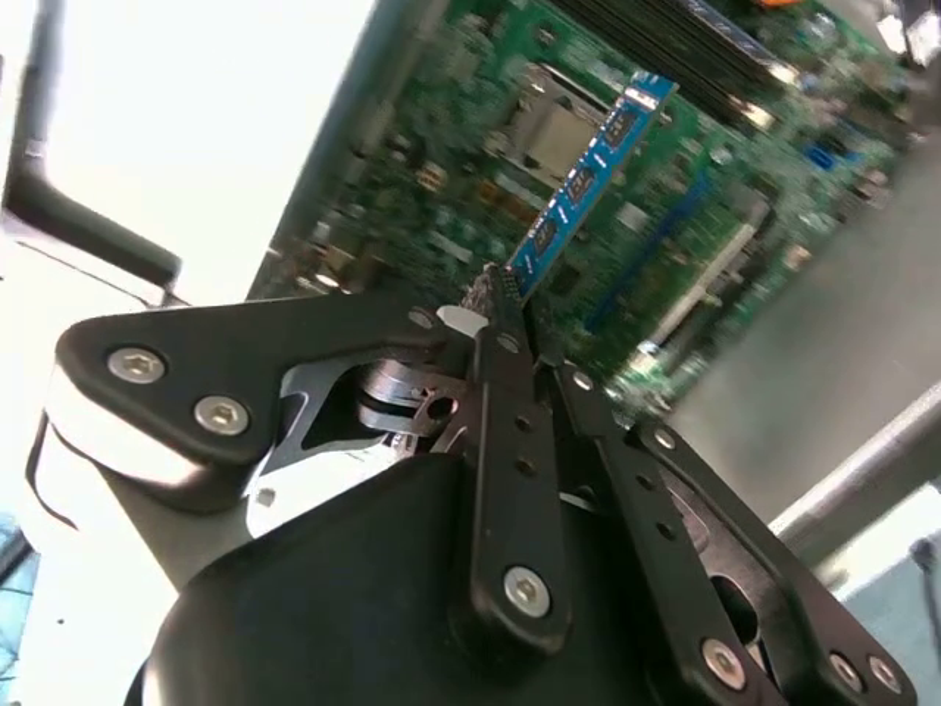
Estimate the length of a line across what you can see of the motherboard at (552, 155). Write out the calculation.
Physical size: about 26.9 cm
Endpoints: (376, 100), (826, 242)
Size in pixels = sqrt((826 - 376)^2 + (242 - 100)^2) = 472 px
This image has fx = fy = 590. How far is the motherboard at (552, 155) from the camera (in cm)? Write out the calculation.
Depth = focal length * physical size / size in pixels = 590 * 26.9 / 472 = 33.6 cm
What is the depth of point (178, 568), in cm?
6.7
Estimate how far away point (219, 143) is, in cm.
18.6
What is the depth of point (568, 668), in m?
0.066
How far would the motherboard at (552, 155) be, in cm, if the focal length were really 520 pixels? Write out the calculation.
Depth = focal length * physical size / size in pixels = 520 * 26.9 / 472 = 29.6 cm
